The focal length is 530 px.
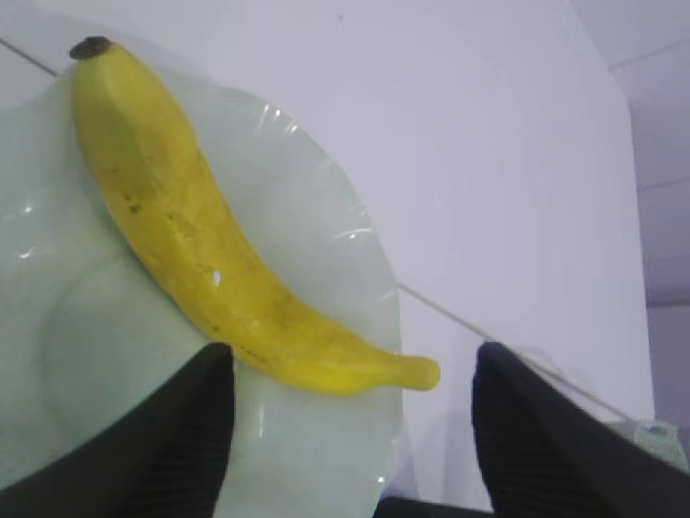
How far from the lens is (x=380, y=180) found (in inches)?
14.83

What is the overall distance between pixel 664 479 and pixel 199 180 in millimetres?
172

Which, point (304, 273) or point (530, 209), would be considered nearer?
point (304, 273)

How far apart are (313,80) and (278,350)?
18.2 centimetres

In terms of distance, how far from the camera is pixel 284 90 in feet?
1.04

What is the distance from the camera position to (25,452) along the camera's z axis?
0.19m

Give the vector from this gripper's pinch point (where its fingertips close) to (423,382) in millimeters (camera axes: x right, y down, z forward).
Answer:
(34, 34, 126)

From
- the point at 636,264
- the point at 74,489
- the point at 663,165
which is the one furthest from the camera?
the point at 663,165

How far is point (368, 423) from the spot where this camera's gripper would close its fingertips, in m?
0.15

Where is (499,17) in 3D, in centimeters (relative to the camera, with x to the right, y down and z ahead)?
(17.1, -24.8, 59.4)

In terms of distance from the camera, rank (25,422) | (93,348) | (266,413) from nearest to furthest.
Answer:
(25,422), (93,348), (266,413)

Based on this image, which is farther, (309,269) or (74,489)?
(309,269)

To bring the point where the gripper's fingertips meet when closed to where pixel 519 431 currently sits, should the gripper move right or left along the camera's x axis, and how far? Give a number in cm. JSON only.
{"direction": "right", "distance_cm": 2.8}

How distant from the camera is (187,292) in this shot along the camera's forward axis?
21.6 cm

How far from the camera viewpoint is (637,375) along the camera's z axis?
0.74 metres

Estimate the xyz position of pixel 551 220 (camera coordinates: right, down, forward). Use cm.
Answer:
(23.5, -2.3, 60.8)

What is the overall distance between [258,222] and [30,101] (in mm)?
104

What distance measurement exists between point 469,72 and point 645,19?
475mm

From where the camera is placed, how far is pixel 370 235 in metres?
0.27

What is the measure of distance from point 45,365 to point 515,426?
0.578 ft

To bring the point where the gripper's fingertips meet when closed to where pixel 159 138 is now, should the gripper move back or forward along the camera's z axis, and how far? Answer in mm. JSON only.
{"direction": "forward", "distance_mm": 65}

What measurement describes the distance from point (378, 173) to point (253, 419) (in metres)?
0.19

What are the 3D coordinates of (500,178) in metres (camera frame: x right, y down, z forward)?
(0.154, -0.062, 0.528)

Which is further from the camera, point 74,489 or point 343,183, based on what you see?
point 343,183

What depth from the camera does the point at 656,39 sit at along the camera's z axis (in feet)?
2.74

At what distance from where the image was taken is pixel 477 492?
40.2cm

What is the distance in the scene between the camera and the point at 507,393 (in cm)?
9.7
